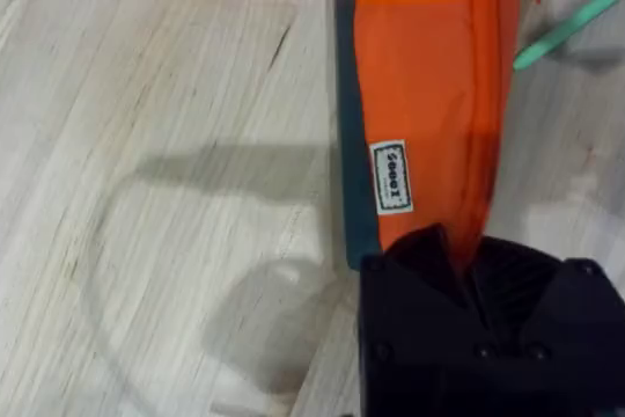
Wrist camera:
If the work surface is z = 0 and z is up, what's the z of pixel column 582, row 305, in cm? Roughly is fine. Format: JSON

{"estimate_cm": 17}

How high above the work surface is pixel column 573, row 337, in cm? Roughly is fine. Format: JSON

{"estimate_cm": 17}

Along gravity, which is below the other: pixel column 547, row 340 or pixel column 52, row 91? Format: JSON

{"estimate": "pixel column 52, row 91"}

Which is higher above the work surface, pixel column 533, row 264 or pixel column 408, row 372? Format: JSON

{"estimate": "pixel column 408, row 372"}

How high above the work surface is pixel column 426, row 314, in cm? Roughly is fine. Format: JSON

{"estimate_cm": 16}

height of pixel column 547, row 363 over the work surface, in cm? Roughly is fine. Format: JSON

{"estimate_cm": 18}

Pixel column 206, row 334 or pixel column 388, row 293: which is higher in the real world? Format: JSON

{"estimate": "pixel column 388, row 293"}

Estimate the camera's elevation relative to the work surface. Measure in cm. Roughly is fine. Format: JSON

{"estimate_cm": 26}

